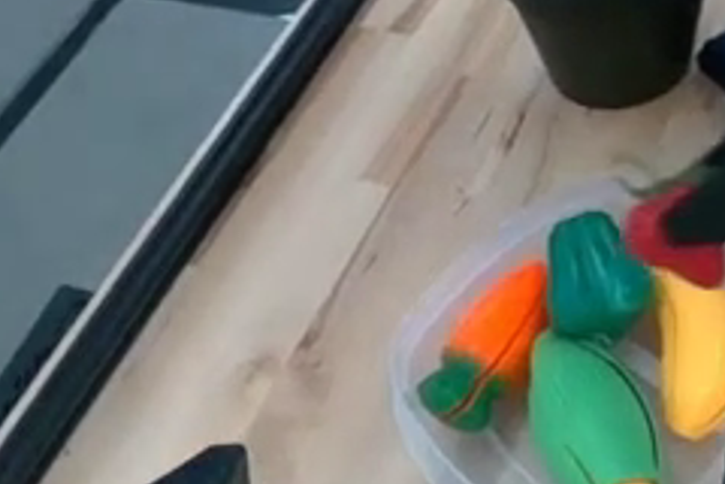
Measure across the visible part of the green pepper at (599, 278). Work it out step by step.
Physical size ≈ 5.8 cm
Edges: (599, 210), (599, 337)
Size in pixels = 337 - 210 = 127 px
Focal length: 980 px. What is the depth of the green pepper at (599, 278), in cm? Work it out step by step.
Distance = focal length · physical size / size in pixels = 980 · 5.8 / 127 = 44.8 cm
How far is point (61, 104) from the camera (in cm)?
206.6
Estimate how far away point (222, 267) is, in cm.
56.0
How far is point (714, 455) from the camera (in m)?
0.420
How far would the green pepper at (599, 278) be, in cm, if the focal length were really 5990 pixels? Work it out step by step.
Distance = focal length · physical size / size in pixels = 5990 · 5.8 / 127 = 273.6 cm
